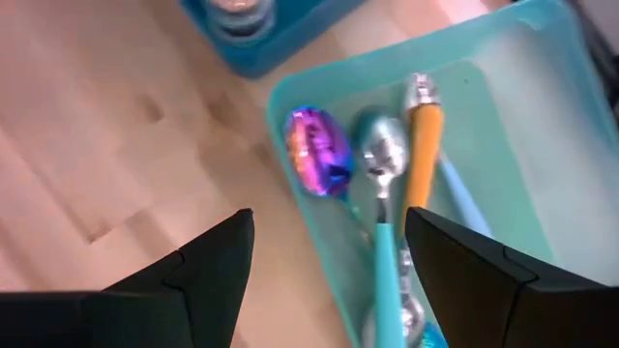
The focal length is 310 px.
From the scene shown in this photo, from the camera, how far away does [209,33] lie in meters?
0.206

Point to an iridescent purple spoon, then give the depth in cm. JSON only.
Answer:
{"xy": [316, 153], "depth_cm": 19.3}

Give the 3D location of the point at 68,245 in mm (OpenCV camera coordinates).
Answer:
(-156, 47, 203)

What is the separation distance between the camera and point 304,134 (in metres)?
0.190

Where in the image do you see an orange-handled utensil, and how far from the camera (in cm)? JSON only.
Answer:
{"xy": [423, 146], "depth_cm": 21.9}

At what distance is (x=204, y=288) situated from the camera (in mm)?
66

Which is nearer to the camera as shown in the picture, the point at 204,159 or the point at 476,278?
the point at 476,278

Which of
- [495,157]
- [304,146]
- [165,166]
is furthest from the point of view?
[495,157]

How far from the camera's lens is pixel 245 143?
0.221m

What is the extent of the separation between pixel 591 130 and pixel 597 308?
27.7cm

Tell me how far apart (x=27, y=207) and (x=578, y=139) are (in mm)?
400

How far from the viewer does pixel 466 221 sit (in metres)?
0.232

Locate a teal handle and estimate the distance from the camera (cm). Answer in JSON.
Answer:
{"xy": [387, 280], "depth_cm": 19.6}

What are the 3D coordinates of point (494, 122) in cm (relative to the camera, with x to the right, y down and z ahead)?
(14.4, -3.9, 24.0)

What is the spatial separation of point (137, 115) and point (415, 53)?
0.670 feet

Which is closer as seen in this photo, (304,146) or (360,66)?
(304,146)

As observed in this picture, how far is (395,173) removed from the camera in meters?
0.213

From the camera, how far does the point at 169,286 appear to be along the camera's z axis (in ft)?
0.191

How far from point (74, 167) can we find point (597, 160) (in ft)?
1.260

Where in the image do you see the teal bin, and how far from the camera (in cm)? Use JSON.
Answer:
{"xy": [522, 116], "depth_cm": 24.3}

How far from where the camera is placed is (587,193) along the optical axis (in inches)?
9.53
